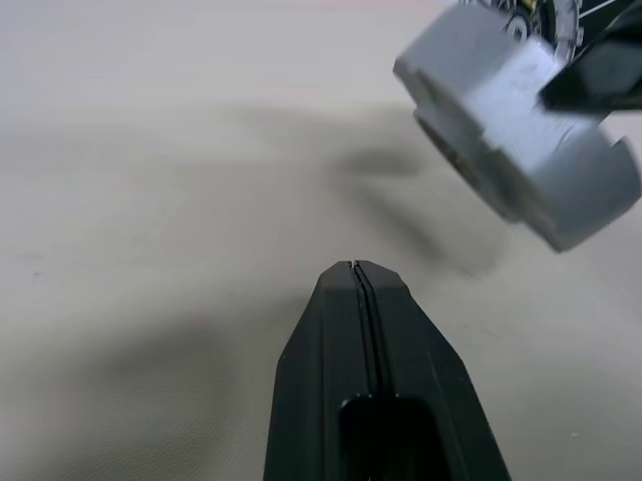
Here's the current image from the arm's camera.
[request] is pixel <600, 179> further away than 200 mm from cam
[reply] no
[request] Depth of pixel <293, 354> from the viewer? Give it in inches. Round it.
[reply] Estimated at 3 in.
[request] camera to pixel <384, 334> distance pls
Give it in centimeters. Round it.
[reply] 7 cm or so.
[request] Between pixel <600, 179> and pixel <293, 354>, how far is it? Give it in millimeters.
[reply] Roughly 99 mm.
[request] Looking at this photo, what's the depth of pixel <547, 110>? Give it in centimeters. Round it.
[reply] 10 cm or so.
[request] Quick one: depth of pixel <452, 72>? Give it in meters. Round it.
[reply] Looks like 0.11 m.
